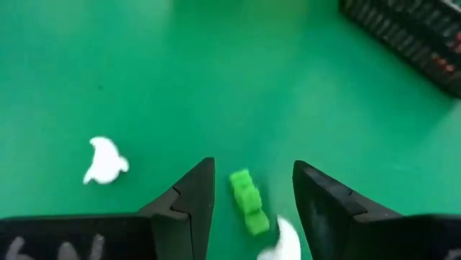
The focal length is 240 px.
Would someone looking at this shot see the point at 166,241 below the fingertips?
yes
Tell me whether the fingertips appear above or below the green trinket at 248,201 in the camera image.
above
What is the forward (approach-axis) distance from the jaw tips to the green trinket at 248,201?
0.018 m
